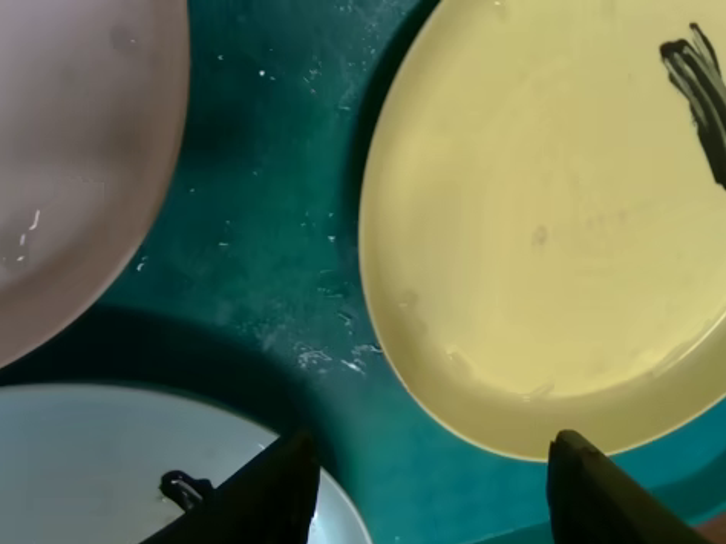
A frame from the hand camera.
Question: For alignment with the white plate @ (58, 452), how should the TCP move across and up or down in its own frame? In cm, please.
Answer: You'd move 10.9 centimeters to the left and 3.7 centimeters down.

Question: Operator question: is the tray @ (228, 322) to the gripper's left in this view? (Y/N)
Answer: Y.

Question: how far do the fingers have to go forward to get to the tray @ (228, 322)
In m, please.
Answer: Something like 0.060 meters.

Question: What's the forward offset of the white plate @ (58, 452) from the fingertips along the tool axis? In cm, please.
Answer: That'd be 3.5 centimeters.

